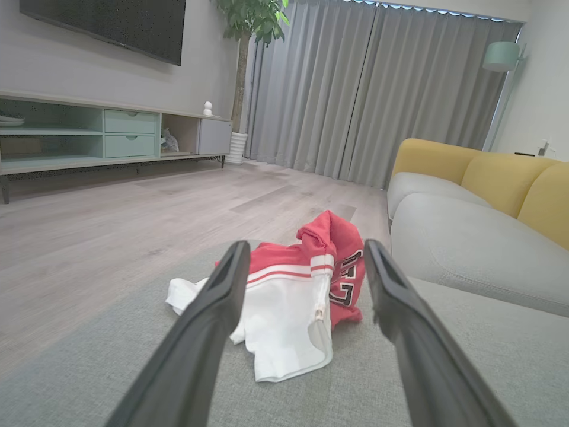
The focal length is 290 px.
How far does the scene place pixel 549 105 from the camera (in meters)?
1.938

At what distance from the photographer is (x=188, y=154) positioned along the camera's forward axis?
2.545 meters

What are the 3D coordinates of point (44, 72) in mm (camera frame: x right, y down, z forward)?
(-1332, -782, 1672)

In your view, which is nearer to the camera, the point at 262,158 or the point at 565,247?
the point at 565,247

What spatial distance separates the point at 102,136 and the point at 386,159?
289.6 centimetres

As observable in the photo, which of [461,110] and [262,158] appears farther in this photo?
[262,158]

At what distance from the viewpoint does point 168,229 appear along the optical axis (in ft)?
4.599

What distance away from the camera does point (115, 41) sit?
75.76 inches

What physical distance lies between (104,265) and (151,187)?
106.6 cm

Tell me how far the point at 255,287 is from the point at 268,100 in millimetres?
3824

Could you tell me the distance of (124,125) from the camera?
186.3 centimetres

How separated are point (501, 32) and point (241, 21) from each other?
2694mm

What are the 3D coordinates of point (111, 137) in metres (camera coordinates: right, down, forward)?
(-1.028, -0.450, 1.804)

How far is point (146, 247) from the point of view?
1.212 meters

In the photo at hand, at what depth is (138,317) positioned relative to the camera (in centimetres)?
30.0

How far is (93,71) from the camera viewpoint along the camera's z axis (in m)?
1.938

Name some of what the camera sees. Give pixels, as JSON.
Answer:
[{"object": "TV stand", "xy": [73, 134]}]

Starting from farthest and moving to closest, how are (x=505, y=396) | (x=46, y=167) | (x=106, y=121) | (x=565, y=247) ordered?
1. (x=106, y=121)
2. (x=46, y=167)
3. (x=565, y=247)
4. (x=505, y=396)
